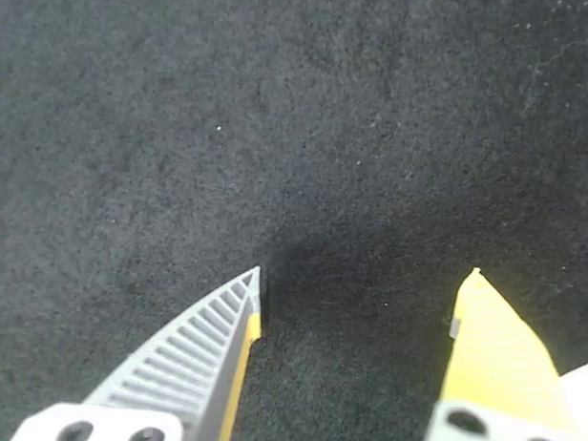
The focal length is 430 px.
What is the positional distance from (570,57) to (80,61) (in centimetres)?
13.9

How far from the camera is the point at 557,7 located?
122mm

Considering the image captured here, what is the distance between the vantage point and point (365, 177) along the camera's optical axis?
0.422 feet

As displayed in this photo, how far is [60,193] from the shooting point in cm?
12.7

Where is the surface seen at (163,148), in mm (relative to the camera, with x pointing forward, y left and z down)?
(125, 38, -21)

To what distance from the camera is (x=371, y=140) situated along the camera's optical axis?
0.416ft

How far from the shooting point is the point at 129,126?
4.89 inches

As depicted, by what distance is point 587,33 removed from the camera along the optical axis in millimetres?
123

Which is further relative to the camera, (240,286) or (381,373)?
(381,373)

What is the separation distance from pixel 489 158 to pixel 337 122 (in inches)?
1.81

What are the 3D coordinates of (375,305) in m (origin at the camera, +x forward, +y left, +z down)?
(0.137, -0.026, 0.027)

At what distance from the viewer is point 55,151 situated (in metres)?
0.125

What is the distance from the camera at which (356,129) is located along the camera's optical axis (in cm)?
12.6

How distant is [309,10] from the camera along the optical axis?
12.0 centimetres

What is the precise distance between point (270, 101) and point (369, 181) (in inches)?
1.47

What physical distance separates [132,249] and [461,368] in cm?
9.5

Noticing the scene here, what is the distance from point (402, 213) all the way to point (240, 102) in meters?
0.058

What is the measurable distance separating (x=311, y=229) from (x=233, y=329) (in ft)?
0.140

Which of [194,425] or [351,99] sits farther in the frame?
[351,99]

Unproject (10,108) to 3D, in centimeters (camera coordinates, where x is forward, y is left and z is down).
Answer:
(12.3, 8.1, -3.2)

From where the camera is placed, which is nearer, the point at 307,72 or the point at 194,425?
the point at 194,425

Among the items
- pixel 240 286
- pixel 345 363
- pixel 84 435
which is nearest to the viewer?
pixel 84 435

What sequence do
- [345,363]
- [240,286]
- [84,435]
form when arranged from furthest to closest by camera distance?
1. [345,363]
2. [240,286]
3. [84,435]
